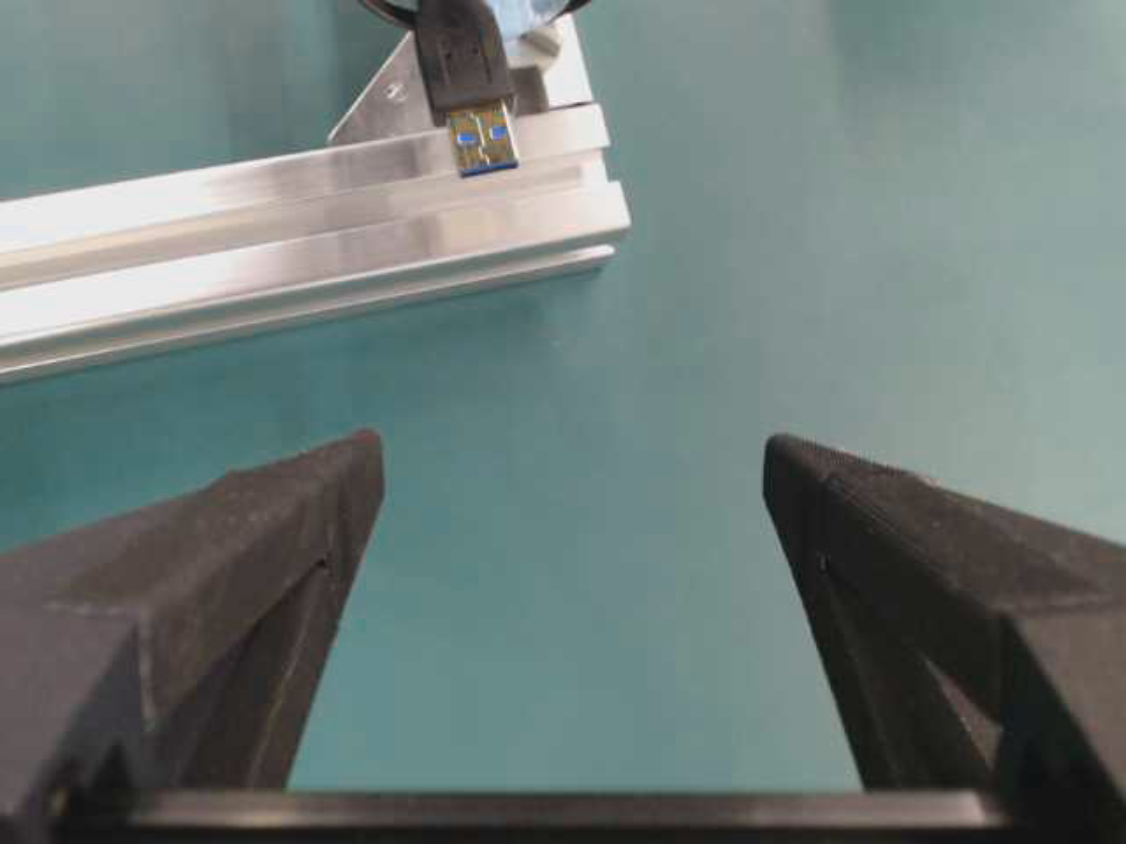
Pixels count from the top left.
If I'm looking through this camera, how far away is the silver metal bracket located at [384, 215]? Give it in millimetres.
~243 mm
